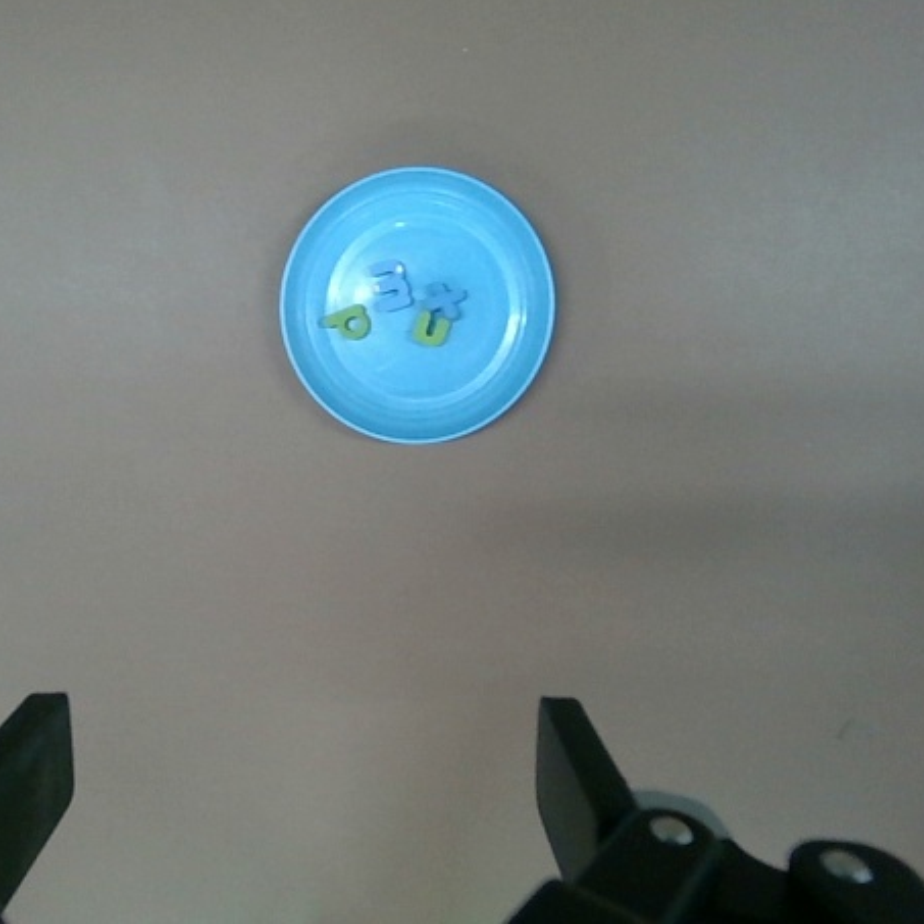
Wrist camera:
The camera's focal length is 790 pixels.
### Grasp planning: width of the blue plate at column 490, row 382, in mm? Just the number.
202

